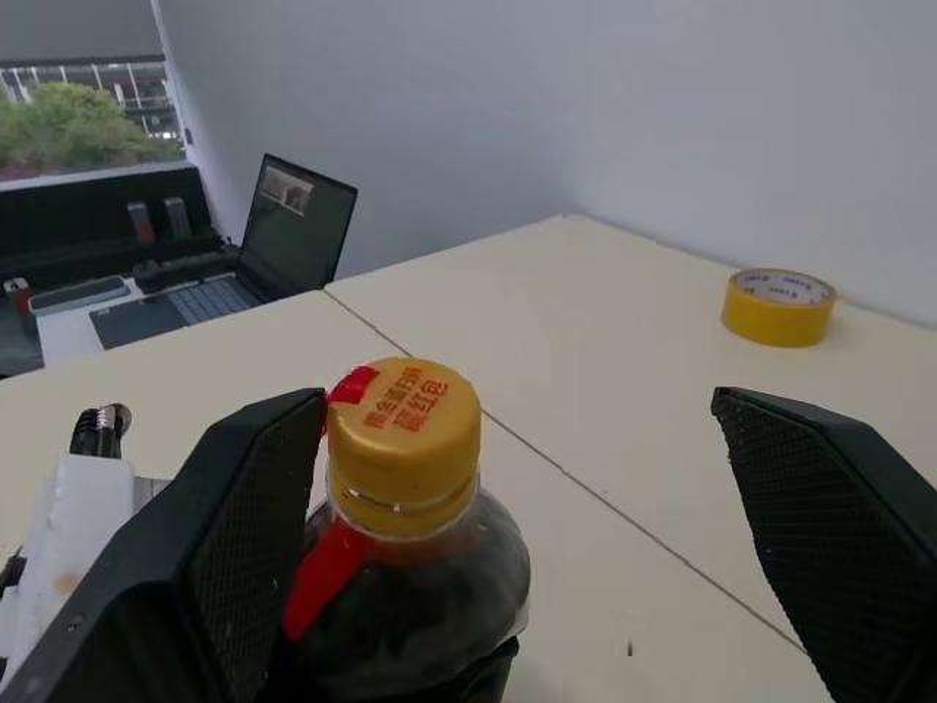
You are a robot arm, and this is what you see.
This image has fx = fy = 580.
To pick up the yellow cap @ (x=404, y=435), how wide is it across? approx. 26 mm
